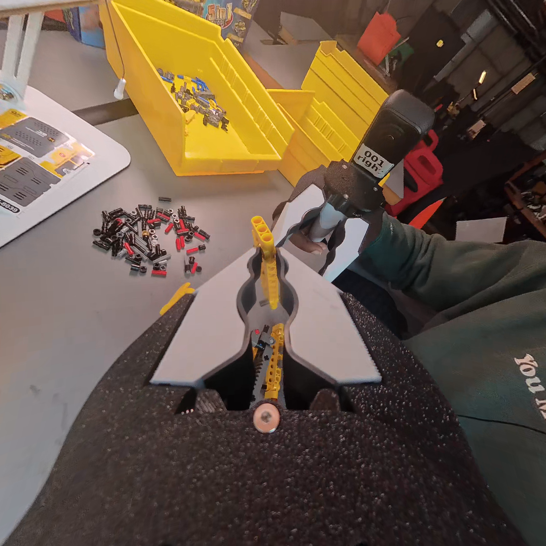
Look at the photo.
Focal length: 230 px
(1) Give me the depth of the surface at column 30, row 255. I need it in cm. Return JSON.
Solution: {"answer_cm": 22.2}
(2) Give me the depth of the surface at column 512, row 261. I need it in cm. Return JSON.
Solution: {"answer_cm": 33.6}
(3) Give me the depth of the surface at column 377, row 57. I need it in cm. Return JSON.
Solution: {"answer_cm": 230.7}
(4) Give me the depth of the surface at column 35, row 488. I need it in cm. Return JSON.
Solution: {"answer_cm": 16.2}
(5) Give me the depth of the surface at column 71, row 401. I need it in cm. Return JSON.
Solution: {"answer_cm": 19.1}
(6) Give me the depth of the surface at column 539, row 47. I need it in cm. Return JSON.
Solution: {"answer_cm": 357.3}
